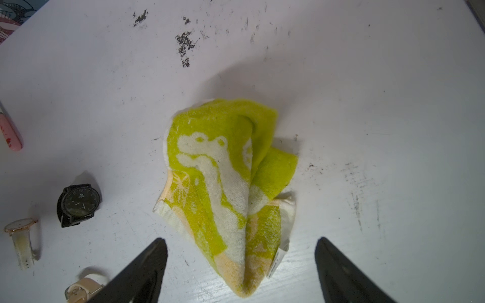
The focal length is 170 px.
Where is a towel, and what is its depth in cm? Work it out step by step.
Location: (228, 174)
Edges: (215, 270), (240, 99)
Span in the image = sqrt((240 - 215)^2 + (270 - 99)^2) = 173 px
Real span: about 14.8 cm
Distance from the camera = focal length * real span / span in the image = 170 * 14.8 / 173 = 14.5 cm
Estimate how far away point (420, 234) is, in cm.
16.6
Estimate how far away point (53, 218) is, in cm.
28.5
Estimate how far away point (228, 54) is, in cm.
22.2
